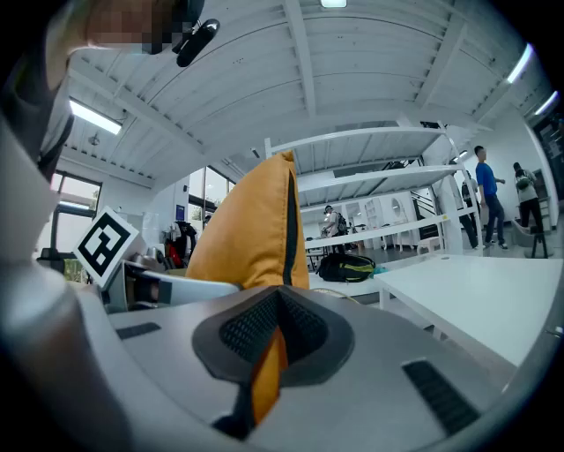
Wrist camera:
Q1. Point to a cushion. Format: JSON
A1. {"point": [251, 234]}

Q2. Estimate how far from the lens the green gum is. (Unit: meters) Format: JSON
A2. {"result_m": null}

